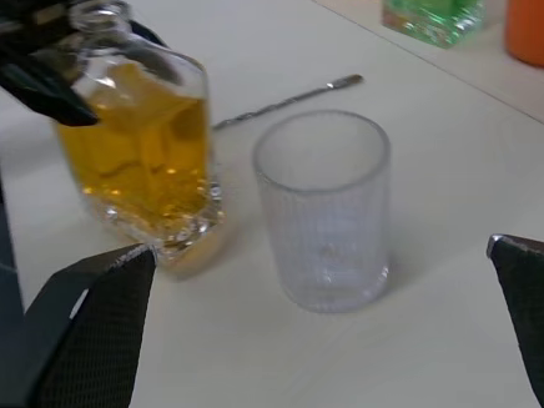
Q: Depth to the long spoon @ column 290, row 97, please. Report lengths in centimeters. No need to be exact. Spell it out.
A: forty-five centimetres
Q: depth check: the spot at column 386, row 310 vs the spot at column 117, row 307, which is farther
A: the spot at column 386, row 310
Q: What's the distance from my viewpoint to the spot at column 340, row 322, in centimeters? No need to be exact. Spell it out.
A: twenty-seven centimetres
Q: What is the true 3D distance from the long spoon @ column 290, row 97 to the spot at column 35, row 327, in centimeters? No need to be exact. Spell it out.
A: forty-one centimetres
Q: Of the spot at column 35, row 327 and the spot at column 332, row 326, which sits deeper in the scene?
A: the spot at column 332, row 326
